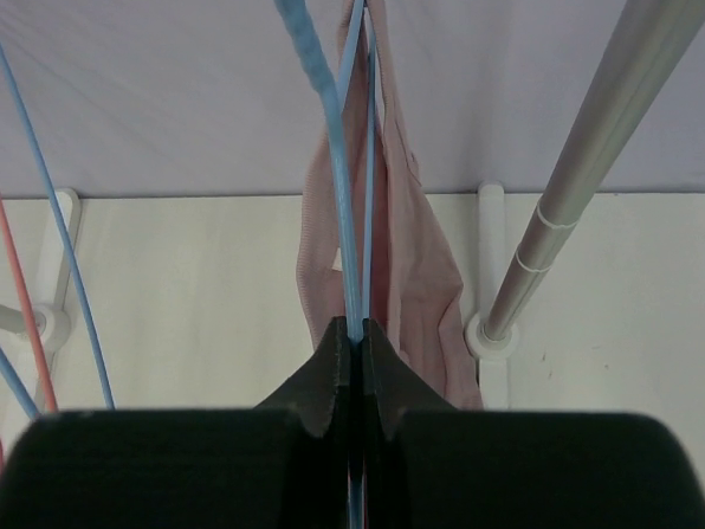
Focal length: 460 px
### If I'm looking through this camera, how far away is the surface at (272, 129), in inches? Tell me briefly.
The range from the camera to the surface at (272, 129) is 19 in.

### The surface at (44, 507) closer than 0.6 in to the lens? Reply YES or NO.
NO

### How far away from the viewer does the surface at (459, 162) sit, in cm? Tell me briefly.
The surface at (459, 162) sits 52 cm from the camera.

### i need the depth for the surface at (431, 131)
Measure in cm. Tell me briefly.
The estimated depth of the surface at (431, 131) from the camera is 47 cm.

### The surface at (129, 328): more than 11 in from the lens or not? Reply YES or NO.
YES

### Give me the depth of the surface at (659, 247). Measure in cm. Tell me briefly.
From the viewpoint of this photo, the surface at (659, 247) is 53 cm away.

